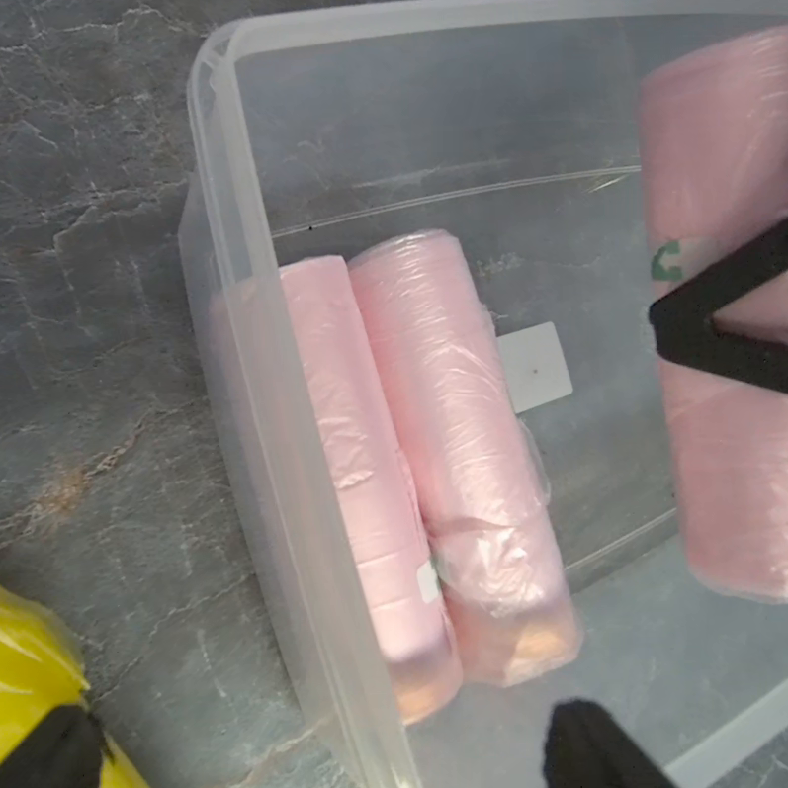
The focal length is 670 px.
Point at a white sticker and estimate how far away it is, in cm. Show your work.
Pixel: (532, 348)
Edge pixels: (523, 329), (544, 402)
Size in pixels = √((544 − 523)² + (402 − 329)²) = 76 px
Physical size ≈ 3.0 cm
Depth = focal length × physical size ÷ size in pixels = 670 × 3.0 ÷ 76 = 26.4 cm
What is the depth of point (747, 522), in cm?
16.5
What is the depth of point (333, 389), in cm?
19.6
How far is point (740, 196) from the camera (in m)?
0.157
